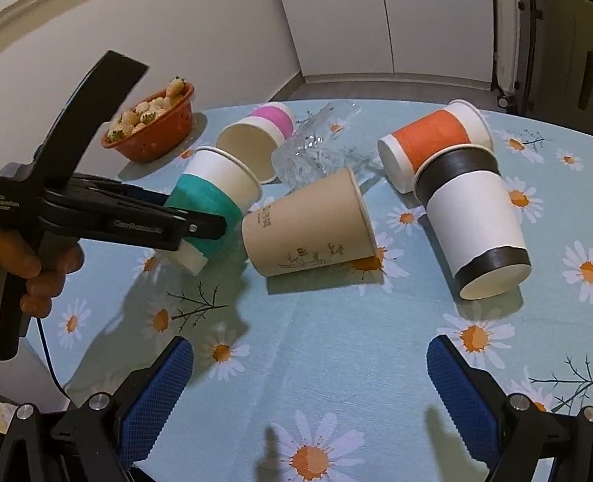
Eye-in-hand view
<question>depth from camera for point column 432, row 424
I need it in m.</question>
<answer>roughly 0.143 meters</answer>
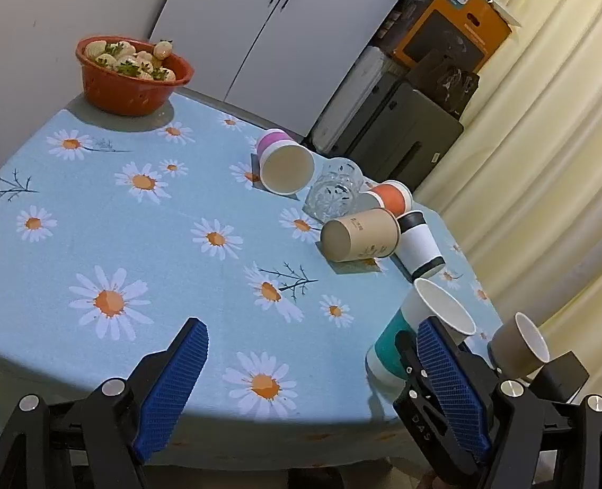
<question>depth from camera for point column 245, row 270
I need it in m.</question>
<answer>roughly 0.317 meters</answer>
